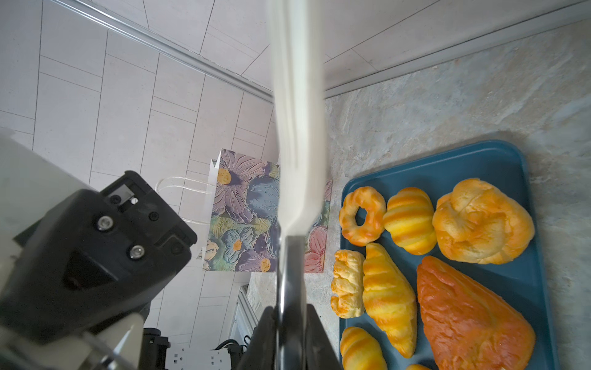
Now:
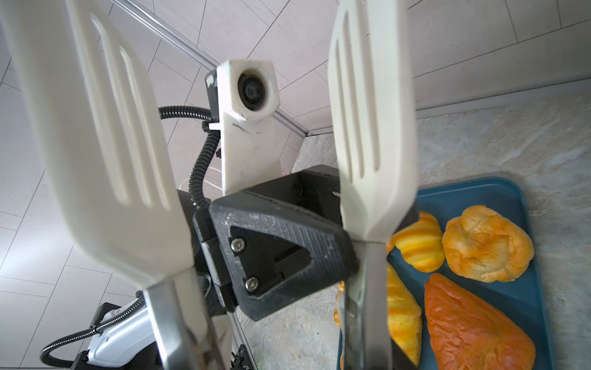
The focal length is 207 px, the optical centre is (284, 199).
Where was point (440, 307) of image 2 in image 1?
[432, 296]
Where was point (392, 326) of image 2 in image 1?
[385, 315]
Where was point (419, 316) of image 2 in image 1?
[413, 302]
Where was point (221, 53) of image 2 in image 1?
[177, 33]
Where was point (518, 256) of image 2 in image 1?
[516, 238]
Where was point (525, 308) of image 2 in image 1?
[525, 290]
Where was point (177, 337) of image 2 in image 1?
moved
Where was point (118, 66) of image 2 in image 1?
moved
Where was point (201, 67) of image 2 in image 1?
[160, 53]
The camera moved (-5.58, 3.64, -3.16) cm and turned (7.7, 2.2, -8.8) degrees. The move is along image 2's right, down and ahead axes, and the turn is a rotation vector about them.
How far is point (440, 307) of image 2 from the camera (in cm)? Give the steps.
Same point in image 1: (432, 296)
Lens distortion: small, but non-square pixels can throw off triangulation
Estimated depth ≈ 27.2 cm
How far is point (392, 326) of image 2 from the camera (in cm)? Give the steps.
Same point in image 1: (385, 315)
Lens distortion: small, but non-square pixels can throw off triangulation
Estimated depth ≈ 30.8 cm
